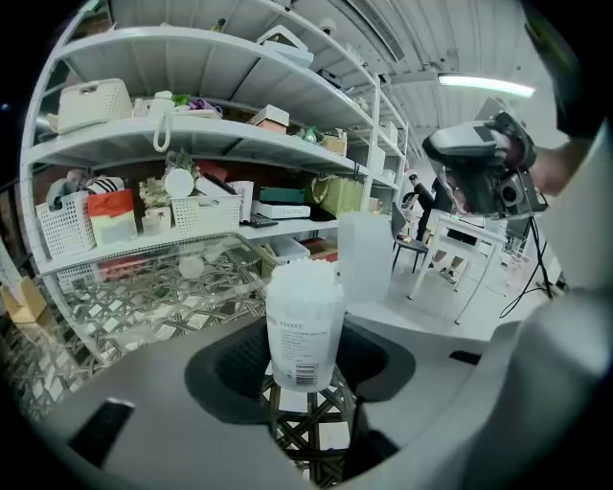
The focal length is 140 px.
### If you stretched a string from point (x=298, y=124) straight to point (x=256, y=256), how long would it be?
The distance is about 139.3 cm.

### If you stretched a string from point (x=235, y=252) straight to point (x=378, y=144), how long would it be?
The distance is about 174.9 cm.

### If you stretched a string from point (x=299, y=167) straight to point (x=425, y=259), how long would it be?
The distance is about 141.8 cm.

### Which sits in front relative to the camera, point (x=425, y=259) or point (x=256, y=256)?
Point (x=256, y=256) is in front.

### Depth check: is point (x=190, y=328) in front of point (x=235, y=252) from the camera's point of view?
yes

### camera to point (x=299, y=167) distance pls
Around 130.9 cm.

